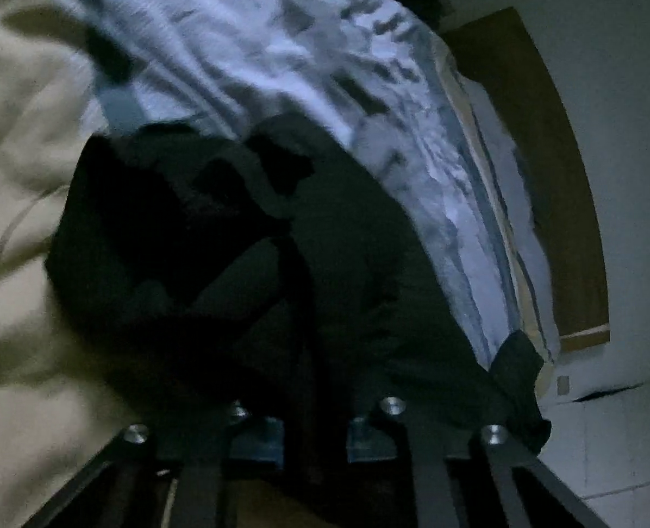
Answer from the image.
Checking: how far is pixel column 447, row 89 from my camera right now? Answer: About 1029 millimetres
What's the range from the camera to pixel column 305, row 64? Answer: About 245 millimetres
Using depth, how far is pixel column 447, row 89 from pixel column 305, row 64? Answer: About 1018 millimetres
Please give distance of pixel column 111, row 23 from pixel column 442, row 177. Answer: About 553 millimetres
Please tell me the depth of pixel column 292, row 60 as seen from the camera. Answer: About 231 millimetres
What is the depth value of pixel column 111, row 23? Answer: About 111 millimetres
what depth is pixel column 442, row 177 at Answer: About 561 millimetres
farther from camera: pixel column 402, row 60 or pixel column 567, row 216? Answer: Pixel column 567, row 216
